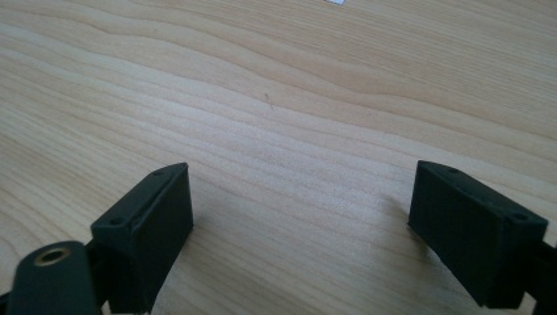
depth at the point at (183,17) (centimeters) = 17.4
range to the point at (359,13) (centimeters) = 17.4
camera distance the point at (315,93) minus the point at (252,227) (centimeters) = 3.0
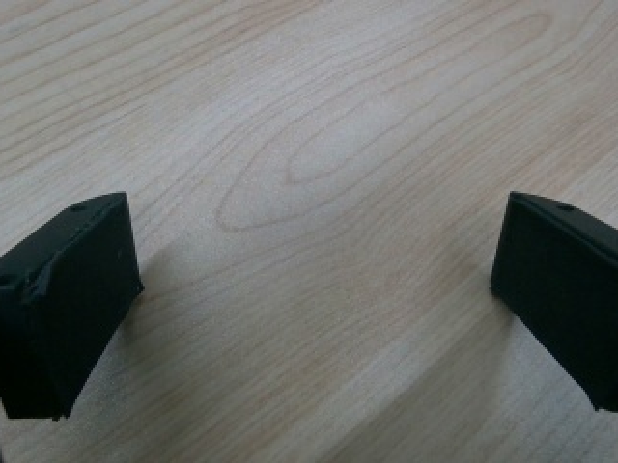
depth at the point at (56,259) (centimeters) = 6.1
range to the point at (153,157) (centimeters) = 11.1
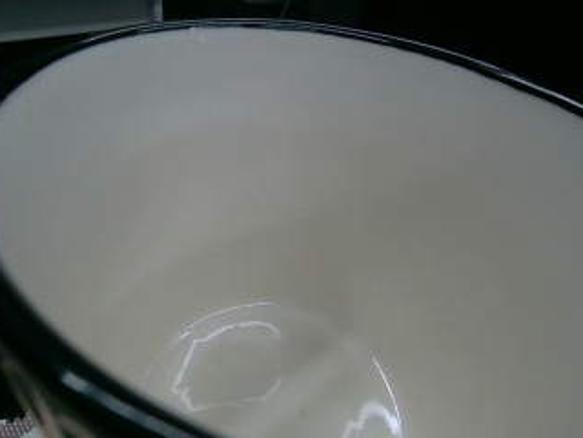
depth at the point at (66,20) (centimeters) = 154.3
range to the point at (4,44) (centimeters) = 152.4
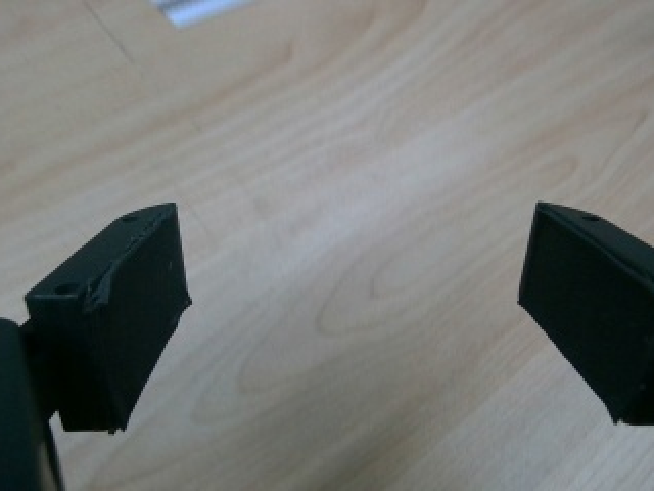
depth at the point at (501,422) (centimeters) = 12.9
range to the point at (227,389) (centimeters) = 13.3
